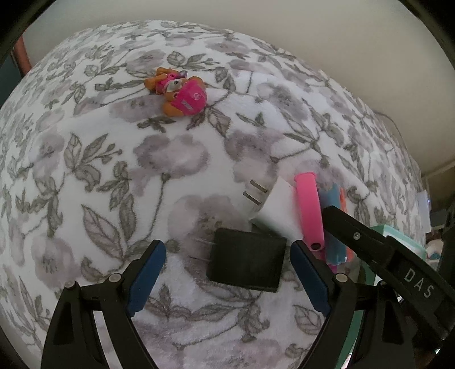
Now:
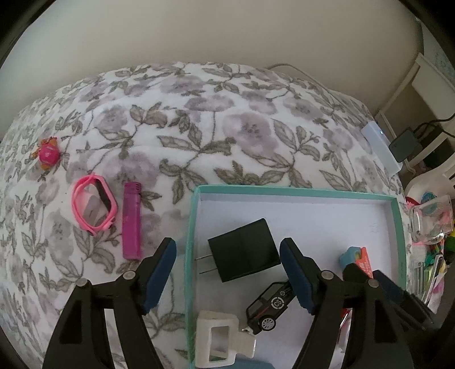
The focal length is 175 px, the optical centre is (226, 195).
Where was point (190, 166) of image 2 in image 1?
[365, 200]
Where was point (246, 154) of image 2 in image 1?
[382, 199]
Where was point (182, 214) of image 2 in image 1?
hidden
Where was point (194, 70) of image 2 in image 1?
[338, 90]
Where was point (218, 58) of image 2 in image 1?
[348, 85]
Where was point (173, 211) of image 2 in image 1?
hidden
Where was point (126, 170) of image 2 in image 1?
[322, 180]
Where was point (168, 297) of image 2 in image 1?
hidden
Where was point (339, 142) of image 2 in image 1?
[409, 201]
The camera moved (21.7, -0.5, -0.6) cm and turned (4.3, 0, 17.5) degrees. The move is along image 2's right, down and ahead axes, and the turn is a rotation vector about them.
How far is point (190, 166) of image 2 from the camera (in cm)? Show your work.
Same point in image 1: (365, 200)
Lens distortion: too large to triangulate
Depth by eye ≈ 18.3 cm
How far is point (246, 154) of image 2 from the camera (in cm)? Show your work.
Same point in image 1: (382, 199)
Lens distortion: too large to triangulate
Depth by eye ≈ 20.4 cm
